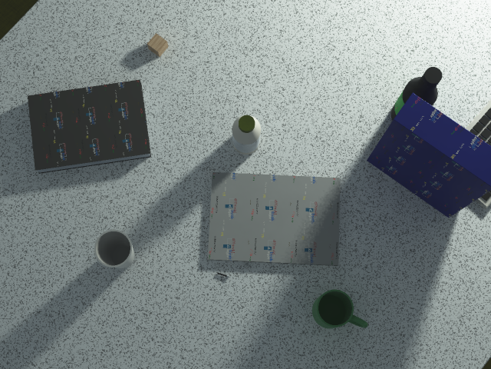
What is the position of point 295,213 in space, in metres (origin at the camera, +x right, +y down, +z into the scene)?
(0.096, 0.055, 1.545)

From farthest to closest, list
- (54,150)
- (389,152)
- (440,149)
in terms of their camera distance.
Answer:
(54,150) → (389,152) → (440,149)

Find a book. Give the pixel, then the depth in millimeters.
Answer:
(275, 219), 1543 millimeters

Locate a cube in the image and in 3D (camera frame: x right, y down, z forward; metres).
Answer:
[157,44], at (-0.173, -0.274, 1.595)

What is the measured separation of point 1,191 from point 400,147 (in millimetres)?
760

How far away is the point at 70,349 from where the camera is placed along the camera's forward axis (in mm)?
1501

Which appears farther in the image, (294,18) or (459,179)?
(294,18)

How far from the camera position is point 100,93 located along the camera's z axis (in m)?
1.573

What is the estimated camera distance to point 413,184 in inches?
59.67

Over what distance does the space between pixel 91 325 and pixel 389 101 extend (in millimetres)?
719

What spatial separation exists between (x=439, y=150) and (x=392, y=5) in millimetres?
469

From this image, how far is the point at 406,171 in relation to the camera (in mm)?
1480

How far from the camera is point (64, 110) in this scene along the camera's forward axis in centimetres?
156.5

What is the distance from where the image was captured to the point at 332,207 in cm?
154.8

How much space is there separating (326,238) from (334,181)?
4.39 inches

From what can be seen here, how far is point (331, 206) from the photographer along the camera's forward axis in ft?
5.081

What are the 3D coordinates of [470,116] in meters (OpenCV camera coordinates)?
(0.445, -0.134, 1.599)

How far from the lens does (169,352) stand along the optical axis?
1.501 metres
